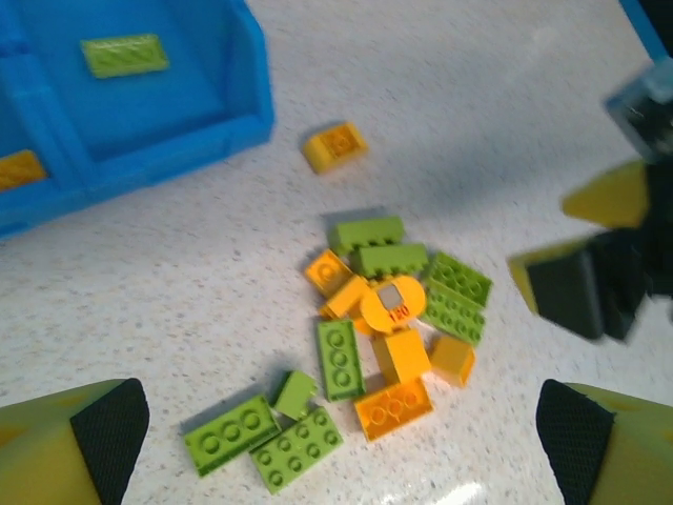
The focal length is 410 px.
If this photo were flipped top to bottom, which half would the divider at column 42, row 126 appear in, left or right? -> Left
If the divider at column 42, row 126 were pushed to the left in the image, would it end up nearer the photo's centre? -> No
